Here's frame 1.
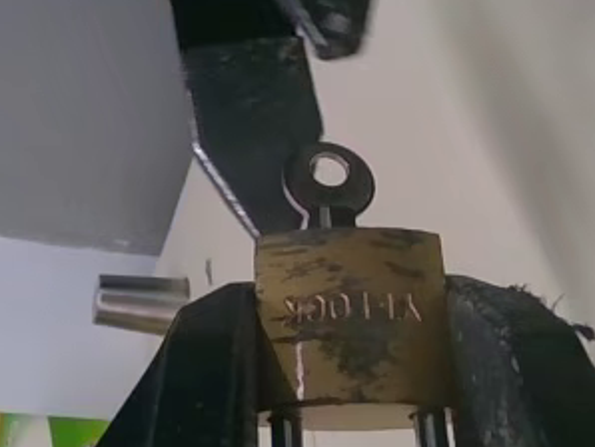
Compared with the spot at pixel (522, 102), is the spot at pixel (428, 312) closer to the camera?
yes
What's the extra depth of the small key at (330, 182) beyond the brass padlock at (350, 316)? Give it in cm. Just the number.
2.2
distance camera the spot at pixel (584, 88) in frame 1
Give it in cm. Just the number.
21.9
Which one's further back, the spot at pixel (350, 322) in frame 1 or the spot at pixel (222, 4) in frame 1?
spot at pixel (222, 4) in frame 1
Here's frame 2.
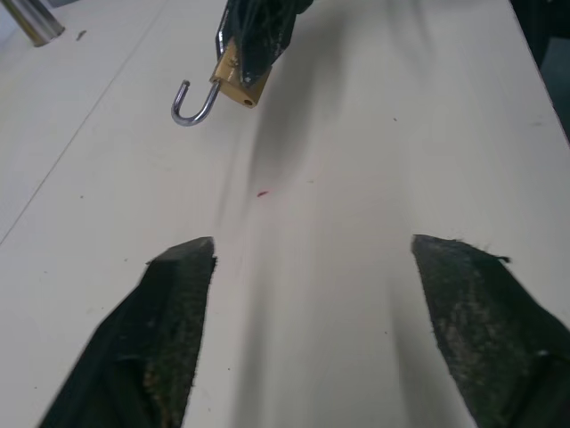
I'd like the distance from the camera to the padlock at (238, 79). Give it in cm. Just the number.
17.5
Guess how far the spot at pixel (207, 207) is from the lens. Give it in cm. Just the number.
22.3
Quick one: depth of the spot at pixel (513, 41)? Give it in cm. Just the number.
22.3
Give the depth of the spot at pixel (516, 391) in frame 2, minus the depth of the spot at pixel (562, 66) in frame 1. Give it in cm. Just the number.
-16.9
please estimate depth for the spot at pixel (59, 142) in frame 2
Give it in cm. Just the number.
33.6
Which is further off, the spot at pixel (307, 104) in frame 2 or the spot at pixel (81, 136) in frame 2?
spot at pixel (81, 136) in frame 2
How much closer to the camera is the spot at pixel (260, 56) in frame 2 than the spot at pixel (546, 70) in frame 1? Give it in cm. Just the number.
7.4
